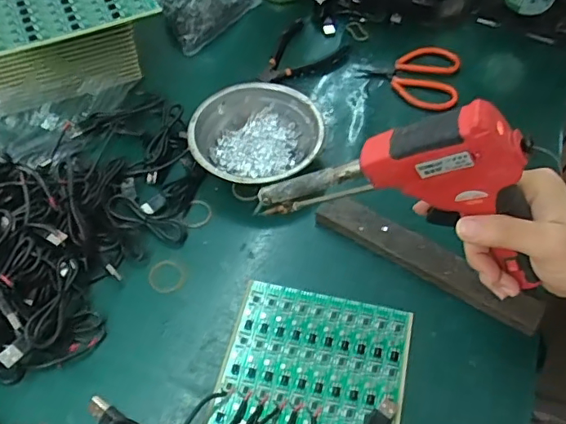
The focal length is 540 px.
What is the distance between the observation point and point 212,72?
720 millimetres

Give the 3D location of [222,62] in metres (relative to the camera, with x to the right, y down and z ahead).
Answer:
(-0.078, -0.194, 0.703)

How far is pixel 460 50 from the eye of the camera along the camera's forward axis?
2.042ft

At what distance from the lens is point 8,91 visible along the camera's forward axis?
55.4cm

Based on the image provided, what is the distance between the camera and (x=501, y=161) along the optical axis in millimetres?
292

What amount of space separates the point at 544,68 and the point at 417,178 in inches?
17.08

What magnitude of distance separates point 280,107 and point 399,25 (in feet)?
0.672

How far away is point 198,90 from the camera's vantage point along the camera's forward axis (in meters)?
0.744

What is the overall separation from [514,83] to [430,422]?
442mm

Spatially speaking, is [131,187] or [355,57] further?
[355,57]

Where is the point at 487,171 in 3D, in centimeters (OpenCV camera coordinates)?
(11.6, -2.3, 29.9)

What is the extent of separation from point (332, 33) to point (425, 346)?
39.0cm

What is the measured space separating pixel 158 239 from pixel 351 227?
175 millimetres

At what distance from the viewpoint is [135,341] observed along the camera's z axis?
0.442 meters

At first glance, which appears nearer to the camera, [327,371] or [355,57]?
[327,371]

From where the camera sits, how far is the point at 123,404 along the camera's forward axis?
417 mm

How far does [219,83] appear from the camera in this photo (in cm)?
73.5

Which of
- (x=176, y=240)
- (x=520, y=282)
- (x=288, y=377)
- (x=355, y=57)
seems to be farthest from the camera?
(x=355, y=57)

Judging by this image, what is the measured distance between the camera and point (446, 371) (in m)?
0.419

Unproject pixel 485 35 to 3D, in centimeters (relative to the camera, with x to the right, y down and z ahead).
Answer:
(24.2, -21.1, 62.7)

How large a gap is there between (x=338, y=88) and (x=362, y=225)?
0.611ft

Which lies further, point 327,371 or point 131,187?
point 131,187

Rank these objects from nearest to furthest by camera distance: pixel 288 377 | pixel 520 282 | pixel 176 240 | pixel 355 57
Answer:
1. pixel 520 282
2. pixel 288 377
3. pixel 176 240
4. pixel 355 57
